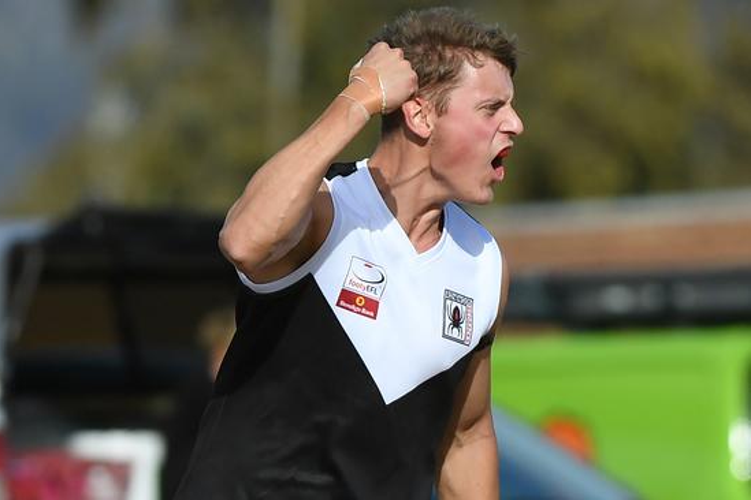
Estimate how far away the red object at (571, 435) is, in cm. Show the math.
Opposite edges: (544, 421), (594, 453)
Real size ~ 31.6 cm
Apparent size = sqrt((594 - 544)**2 + (453 - 421)**2) = 59 px
Focal length ~ 3890 px
Depth = focal length * real size / apparent size = 3890 * 31.6 / 59 = 2083.5 cm
